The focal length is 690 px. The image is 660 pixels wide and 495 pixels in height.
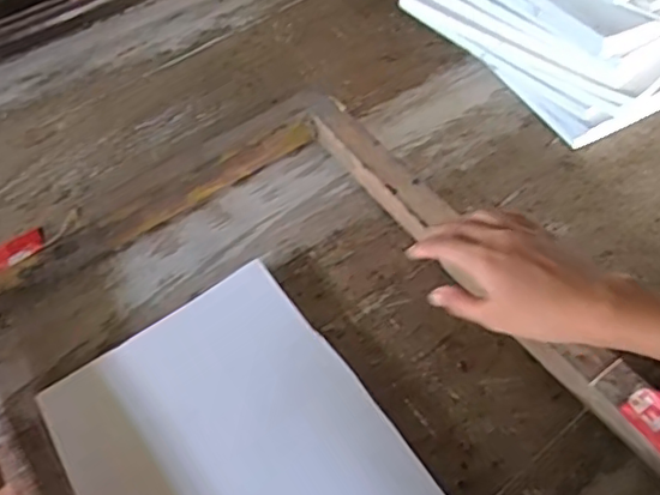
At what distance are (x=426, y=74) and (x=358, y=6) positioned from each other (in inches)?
6.34

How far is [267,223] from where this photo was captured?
66.5 centimetres

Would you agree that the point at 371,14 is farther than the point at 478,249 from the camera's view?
Yes

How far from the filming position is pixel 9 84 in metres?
0.851

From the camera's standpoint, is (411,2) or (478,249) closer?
(478,249)

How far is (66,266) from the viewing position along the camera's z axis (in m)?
0.665

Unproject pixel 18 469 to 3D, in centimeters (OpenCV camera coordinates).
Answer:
(-21.8, 15.5, 56.3)

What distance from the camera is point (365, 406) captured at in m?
0.526

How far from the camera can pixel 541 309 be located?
0.414 metres

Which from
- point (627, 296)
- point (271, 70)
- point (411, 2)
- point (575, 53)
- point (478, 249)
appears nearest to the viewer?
point (627, 296)

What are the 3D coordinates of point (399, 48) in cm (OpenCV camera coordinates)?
(7.9, -23.1, 78.3)

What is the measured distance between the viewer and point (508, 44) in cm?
64.6

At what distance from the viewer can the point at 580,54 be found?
1.889 ft

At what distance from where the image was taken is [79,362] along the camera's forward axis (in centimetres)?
62.1

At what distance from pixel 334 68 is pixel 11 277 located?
38.0cm

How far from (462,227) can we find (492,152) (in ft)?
0.728

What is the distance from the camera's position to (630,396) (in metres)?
0.453

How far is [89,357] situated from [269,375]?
16.1 cm

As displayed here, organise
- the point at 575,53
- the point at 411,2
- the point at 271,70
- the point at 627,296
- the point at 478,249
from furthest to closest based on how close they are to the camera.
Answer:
the point at 271,70 > the point at 411,2 > the point at 575,53 > the point at 478,249 > the point at 627,296

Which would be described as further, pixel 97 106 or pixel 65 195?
pixel 97 106

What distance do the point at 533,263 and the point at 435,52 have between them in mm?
416

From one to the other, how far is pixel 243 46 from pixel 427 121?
264 mm

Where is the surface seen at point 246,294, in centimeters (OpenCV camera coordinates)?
(-6.7, 3.7, 60.6)
